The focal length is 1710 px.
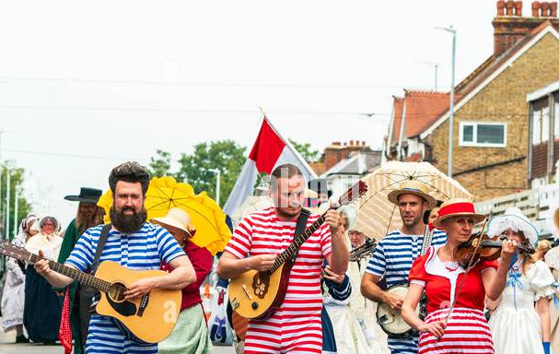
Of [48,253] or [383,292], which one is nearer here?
[383,292]

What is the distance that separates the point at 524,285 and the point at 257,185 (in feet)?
8.86

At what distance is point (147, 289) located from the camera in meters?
9.33

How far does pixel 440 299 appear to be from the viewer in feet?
32.6

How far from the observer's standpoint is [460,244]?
32.7 feet

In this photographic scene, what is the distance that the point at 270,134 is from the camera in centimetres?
1121

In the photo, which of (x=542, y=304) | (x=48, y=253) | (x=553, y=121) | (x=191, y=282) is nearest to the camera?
(x=191, y=282)

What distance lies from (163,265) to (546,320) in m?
4.60

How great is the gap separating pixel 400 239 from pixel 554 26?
222 feet

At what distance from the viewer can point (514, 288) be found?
41.4ft

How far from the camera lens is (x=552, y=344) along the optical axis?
13.2 meters

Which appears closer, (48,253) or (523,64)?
(48,253)

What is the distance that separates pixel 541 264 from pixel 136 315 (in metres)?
4.56

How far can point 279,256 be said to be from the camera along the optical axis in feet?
30.3

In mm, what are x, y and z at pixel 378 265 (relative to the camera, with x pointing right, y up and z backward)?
(625, -558, -10845)

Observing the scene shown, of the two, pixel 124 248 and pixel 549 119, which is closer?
pixel 124 248

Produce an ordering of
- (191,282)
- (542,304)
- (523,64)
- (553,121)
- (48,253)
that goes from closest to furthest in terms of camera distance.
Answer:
(191,282)
(542,304)
(48,253)
(553,121)
(523,64)

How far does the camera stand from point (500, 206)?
63085mm

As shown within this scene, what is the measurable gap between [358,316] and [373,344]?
38 cm

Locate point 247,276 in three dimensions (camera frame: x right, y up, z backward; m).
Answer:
(-0.18, -0.54, -9.37)

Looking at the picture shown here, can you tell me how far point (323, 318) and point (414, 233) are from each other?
3.33ft

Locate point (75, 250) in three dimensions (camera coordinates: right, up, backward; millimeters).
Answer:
(-1135, -409, -9560)

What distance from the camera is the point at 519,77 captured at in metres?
79.5
